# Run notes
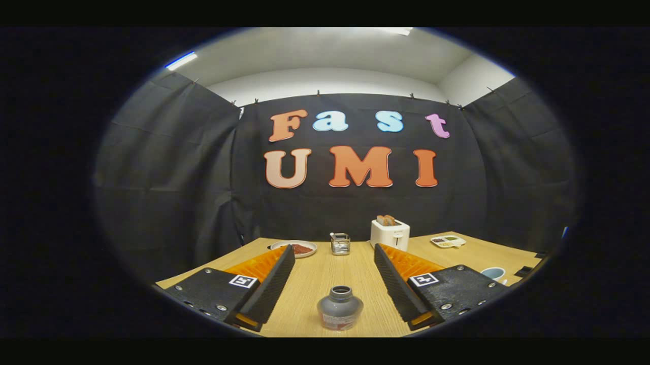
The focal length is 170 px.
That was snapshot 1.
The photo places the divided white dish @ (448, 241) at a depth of 69 centimetres.
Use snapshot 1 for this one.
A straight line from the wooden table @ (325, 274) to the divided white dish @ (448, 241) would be 68 centimetres long.
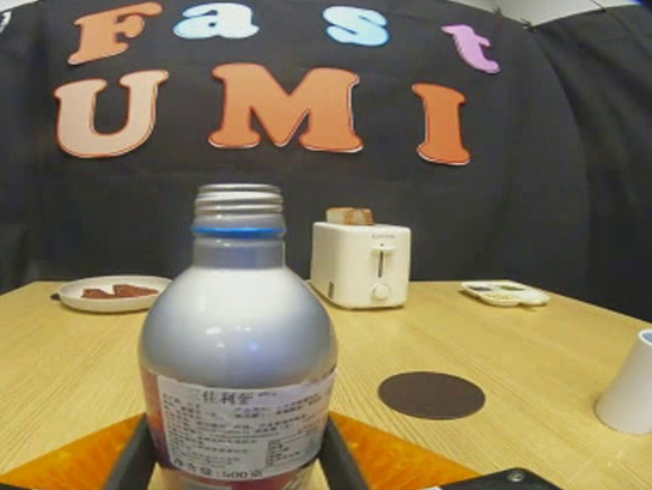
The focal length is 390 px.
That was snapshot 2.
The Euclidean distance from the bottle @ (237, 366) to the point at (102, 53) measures 118 centimetres.
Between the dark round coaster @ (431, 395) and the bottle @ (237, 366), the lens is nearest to the bottle.
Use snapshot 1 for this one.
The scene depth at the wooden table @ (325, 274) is 54 centimetres.
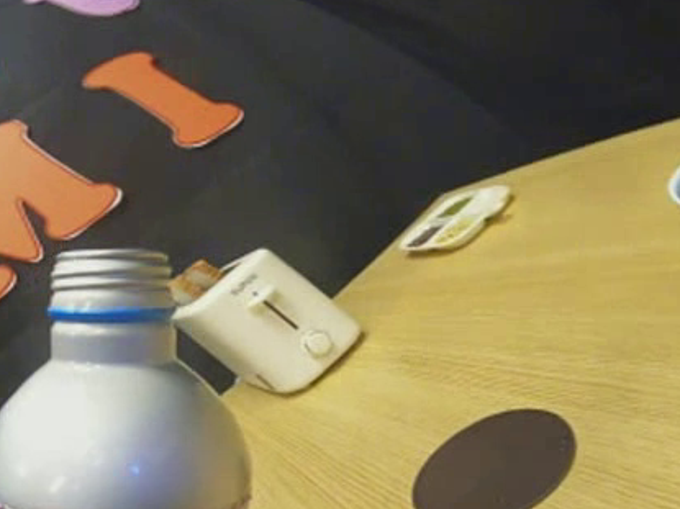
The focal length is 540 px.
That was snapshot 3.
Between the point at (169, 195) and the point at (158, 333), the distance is 88 centimetres.
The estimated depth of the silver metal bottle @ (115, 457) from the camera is 8 centimetres.
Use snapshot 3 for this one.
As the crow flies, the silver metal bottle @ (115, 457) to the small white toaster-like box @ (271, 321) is 50 centimetres.
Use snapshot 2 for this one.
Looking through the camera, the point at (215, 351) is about 11 centimetres away.
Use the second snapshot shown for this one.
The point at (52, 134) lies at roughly 87 centimetres from the camera.
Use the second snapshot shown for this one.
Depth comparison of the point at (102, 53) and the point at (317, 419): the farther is the point at (102, 53).
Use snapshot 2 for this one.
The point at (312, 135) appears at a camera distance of 100 centimetres.
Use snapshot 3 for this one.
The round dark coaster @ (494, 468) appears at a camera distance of 28 centimetres.
